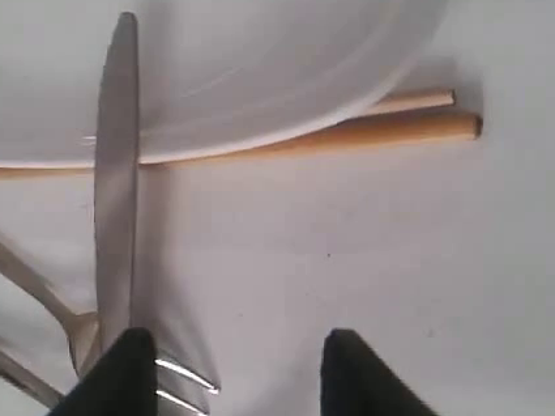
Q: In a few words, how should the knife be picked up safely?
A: By the handle, not the blade
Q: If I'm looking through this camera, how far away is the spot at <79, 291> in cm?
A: Estimated at 21.4 cm.
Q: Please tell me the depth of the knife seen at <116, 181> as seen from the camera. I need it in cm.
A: That's 19.7 cm.
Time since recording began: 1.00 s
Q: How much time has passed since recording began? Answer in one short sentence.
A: 1.00 s has passed since recording began.
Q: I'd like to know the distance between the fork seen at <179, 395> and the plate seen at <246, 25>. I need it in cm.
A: About 11.4 cm apart.
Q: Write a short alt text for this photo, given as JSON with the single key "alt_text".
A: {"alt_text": "A knife resting across the rim of a white dish, with a fork and two thin sticks nearby and dark gripper fingers at the bottom"}
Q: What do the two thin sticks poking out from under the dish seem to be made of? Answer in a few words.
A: Wood or bamboo
